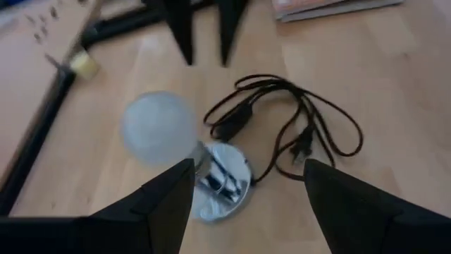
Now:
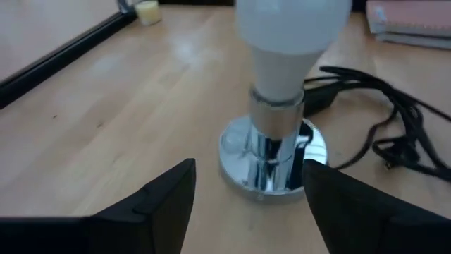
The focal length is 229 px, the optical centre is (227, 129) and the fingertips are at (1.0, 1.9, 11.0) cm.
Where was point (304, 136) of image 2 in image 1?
[230, 162]
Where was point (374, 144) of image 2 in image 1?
[289, 144]
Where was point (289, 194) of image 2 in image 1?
[231, 212]
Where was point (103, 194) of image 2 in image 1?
out of view
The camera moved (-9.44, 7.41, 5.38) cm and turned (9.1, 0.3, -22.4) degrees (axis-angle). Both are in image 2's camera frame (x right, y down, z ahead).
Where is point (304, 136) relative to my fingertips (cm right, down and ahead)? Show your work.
Same point in image 1: (230, 162)
Lens distortion: small
Without the rotation = (230, 162) rotated by (-9.1, -0.3, 22.4) degrees = (208, 198)
Parallax in x = 208 - 304 = -96 px
Pixels from centre = 208 - 227 = -19 px
Depth = (focal length × move right - pixels from centre × move ahead) / parallax = (229 × (-9.44) - (-19) × 5.38) / (-96) = (-2161.76 - (-102.22)) / (-96) = -2059.54 / (-96) = 21.5 cm
Right of the camera = (x - centre x) × depth / focal length = (304 - 227) × 21.5 / 229 = 7.2 cm
Down from the camera = (y - centre y) × depth / focal length = (136 - 129) × 21.5 / 229 = 0.7 cm
From the fingertips = (right, down, depth) - fingertips = (7.2, 0.7, 21.5) - (1.0, 1.9, 11.0) = (6.2, -1.2, 10.5) cm
Would closing now pinch that exact spot? no
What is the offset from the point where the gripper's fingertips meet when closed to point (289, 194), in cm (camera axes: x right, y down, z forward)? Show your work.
Same point in image 1: (231, 212)
Lens distortion: small
Without the rotation = (231, 212) rotated by (-9.1, -0.3, 22.4) degrees = (188, 250)
Parallax in x = 188 - 289 = -101 px
Pixels from centre = 188 - 227 = -39 px
Depth = (focal length × move right - pixels from centre × move ahead) / parallax = (229 × (-9.44) - (-39) × 5.38) / (-101) = (-2161.76 - (-209.82)) / (-101) = -1951.94 / (-101) = 19.3 cm
Right of the camera = (x - centre x) × depth / focal length = (289 - 227) × 19.3 / 229 = 5.2 cm
Down from the camera = (y - centre y) × depth / focal length = (194 - 129) × 19.3 / 229 = 5.5 cm
From the fingertips = (right, down, depth) - fingertips = (5.2, 5.5, 19.3) - (1.0, 1.9, 11.0) = (4.2, 3.6, 8.3) cm
Would closing now pinch that exact spot? no
